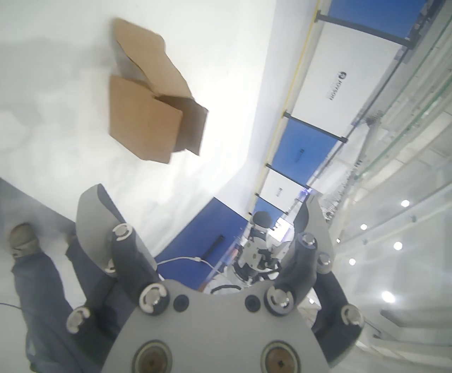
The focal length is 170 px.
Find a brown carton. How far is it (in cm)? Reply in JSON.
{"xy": [156, 118], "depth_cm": 19.7}
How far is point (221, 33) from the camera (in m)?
0.305
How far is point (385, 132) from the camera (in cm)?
431.0
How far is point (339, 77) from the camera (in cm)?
222.1
